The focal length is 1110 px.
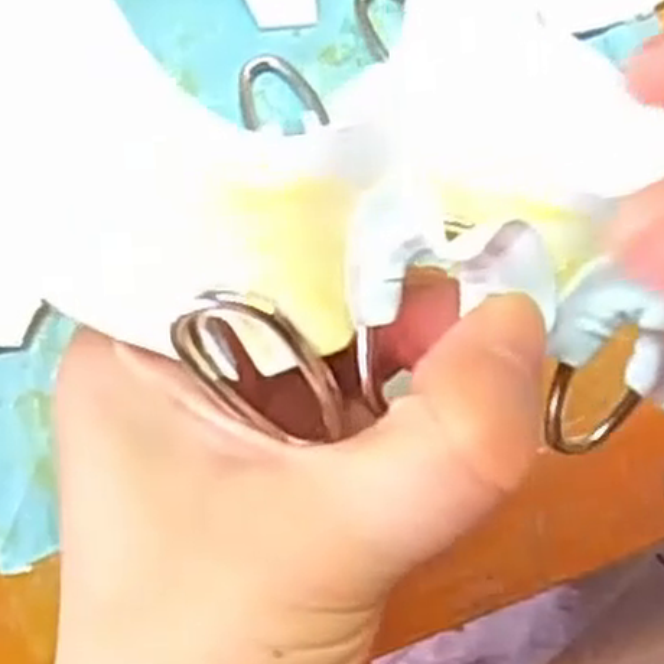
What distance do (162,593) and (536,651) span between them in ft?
0.76

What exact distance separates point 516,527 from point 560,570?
0.01m

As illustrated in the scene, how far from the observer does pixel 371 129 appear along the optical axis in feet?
0.52

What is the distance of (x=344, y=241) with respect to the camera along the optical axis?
15.9cm

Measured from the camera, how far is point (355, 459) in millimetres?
154

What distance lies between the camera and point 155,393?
6.84 inches

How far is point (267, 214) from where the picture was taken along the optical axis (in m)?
0.15

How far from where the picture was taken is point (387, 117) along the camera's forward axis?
0.530ft

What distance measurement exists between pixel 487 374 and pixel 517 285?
0.062 ft

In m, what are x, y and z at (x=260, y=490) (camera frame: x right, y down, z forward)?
(-0.011, 0.023, 0.162)

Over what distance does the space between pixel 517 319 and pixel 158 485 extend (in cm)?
6.0

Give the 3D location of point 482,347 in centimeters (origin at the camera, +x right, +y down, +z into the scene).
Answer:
(2.1, 0.2, 15.5)

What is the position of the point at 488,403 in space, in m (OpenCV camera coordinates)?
(0.021, 0.010, 0.147)

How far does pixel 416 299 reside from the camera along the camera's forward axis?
0.17 meters

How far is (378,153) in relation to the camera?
6.28 inches

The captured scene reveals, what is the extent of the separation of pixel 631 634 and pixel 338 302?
265 mm

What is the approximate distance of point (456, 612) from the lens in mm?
263
